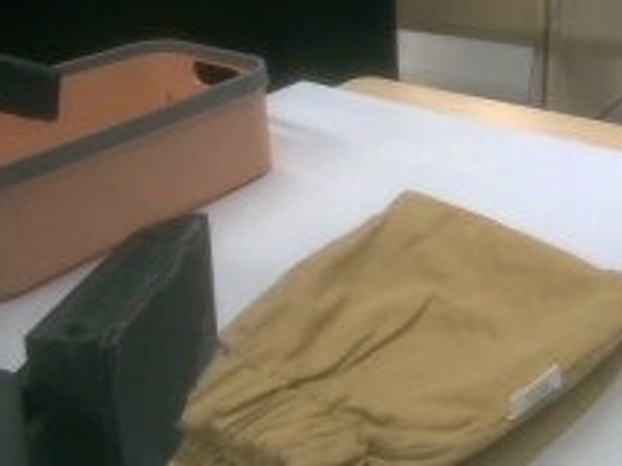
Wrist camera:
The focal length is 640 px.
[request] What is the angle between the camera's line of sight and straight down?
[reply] 59 degrees
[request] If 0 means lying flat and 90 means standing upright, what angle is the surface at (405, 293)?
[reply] 6 degrees
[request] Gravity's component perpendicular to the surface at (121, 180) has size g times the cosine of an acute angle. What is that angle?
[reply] 83 degrees
